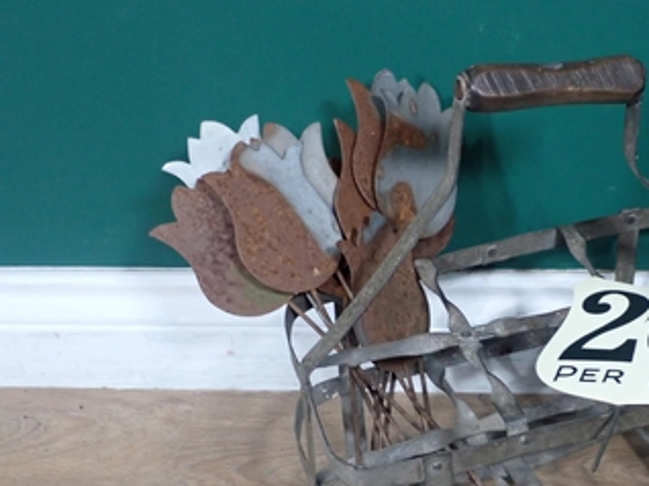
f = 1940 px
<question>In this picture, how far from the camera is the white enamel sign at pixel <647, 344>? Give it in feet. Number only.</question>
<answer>4.3</answer>
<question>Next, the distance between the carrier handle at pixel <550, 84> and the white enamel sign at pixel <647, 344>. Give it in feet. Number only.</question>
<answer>0.6</answer>
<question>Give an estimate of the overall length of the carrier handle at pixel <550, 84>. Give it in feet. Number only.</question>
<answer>0.4</answer>
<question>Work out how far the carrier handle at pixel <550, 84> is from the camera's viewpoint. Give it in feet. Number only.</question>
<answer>4.2</answer>
